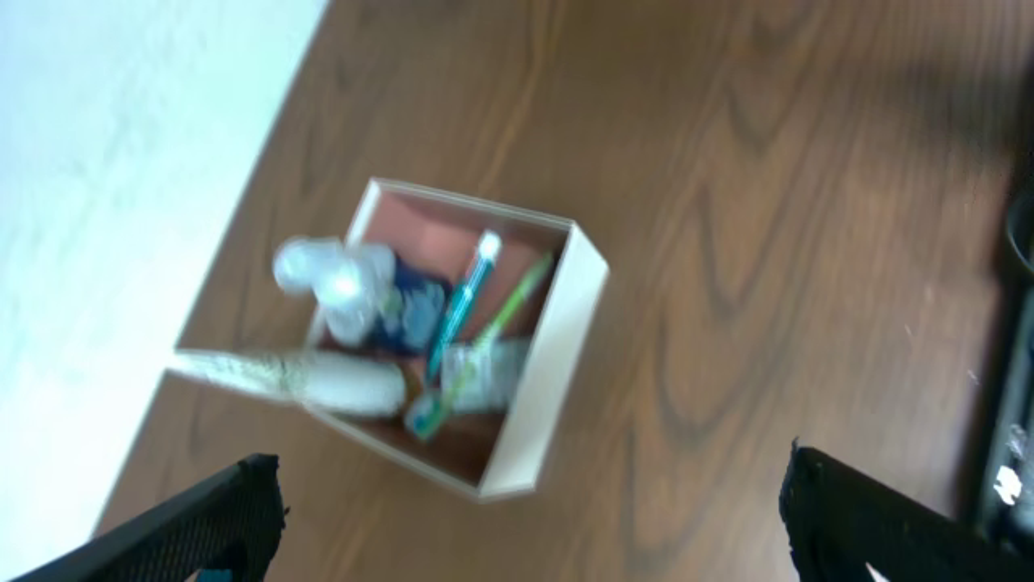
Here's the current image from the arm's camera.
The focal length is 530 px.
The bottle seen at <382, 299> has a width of 0.079 m.
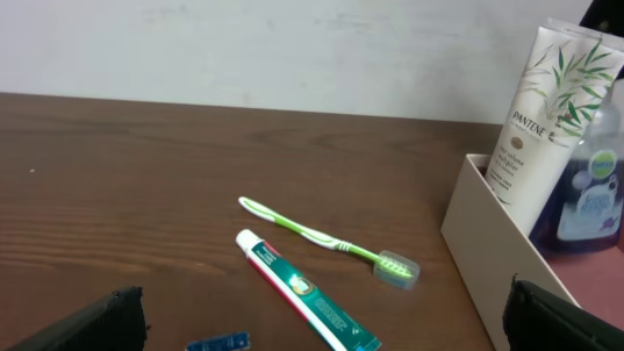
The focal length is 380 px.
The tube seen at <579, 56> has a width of 0.052 m.
